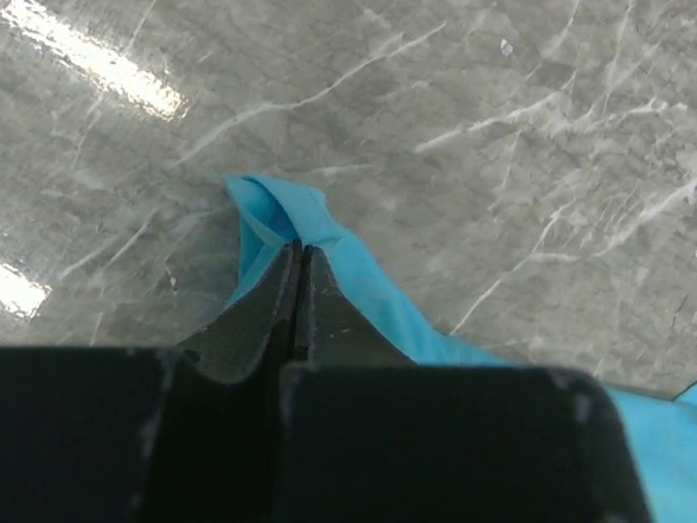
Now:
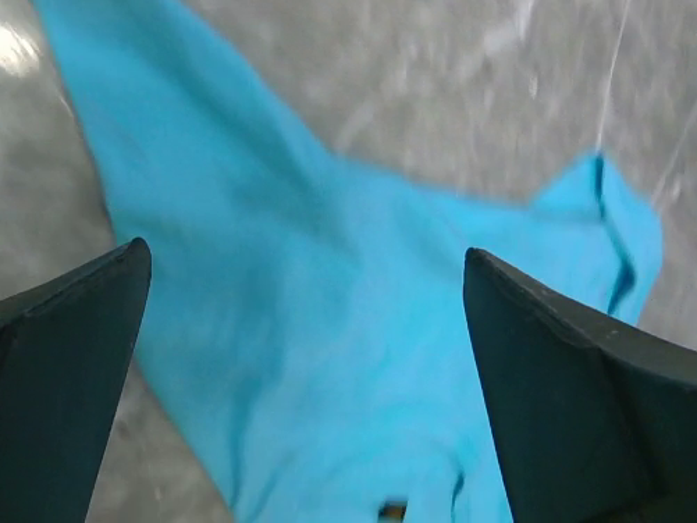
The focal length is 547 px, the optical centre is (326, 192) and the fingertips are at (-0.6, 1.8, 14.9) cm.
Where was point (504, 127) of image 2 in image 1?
[657, 305]
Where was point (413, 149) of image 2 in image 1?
[546, 330]
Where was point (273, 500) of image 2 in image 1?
out of view
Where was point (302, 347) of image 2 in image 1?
out of view
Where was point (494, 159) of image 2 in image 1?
[642, 342]
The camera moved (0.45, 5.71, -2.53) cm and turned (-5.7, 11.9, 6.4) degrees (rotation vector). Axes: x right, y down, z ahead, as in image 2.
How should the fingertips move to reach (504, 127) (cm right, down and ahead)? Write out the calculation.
Match in image 1: (657, 305)
Lens distortion: small
With the camera's turn undone = (657, 305) rotated by (5.7, -11.9, -6.4) degrees = (521, 214)
Disparity in y = 214 - 127 = 87 px
Pixels from centre = 214 - 192 = 22 px
Depth = (focal length × move down - pixels from centre × move ahead) / disparity = (547 × 5.71 - 22 × (-2.53)) / 87 = (3123.37 - (-55.66)) / 87 = 3179.03 / 87 = 36.5 cm
Right of the camera = (x - centre x) × depth / focal length = (504 - 326) × 36.5 / 547 = 11.9 cm
Down from the camera = (y - centre y) × depth / focal length = (127 - 192) × 36.5 / 547 = -4.3 cm
From the fingertips = (right, down, depth) - fingertips = (11.9, -4.3, 36.5) - (-0.6, 1.8, 14.9) = (12.5, -6.1, 21.6) cm
Between the fingers? no
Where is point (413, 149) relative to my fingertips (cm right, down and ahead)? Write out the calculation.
Match in image 1: (546, 330)
Lens distortion: small
With the camera's turn undone = (546, 330) rotated by (5.7, -11.9, -6.4) degrees = (430, 250)
Disparity in y = 250 - 149 = 101 px
Pixels from centre = 250 - 192 = 58 px
Depth = (focal length × move down - pixels from centre × move ahead) / disparity = (547 × 5.71 - 58 × (-2.53)) / 101 = (3123.37 - (-146.74)) / 101 = 3270.11 / 101 = 32.4 cm
Right of the camera = (x - centre x) × depth / focal length = (413 - 326) × 32.4 / 547 = 5.2 cm
Down from the camera = (y - centre y) × depth / focal length = (149 - 192) × 32.4 / 547 = -2.5 cm
From the fingertips = (right, down, depth) - fingertips = (5.2, -2.5, 32.4) - (-0.6, 1.8, 14.9) = (5.8, -4.3, 17.5) cm
Between the fingers? no
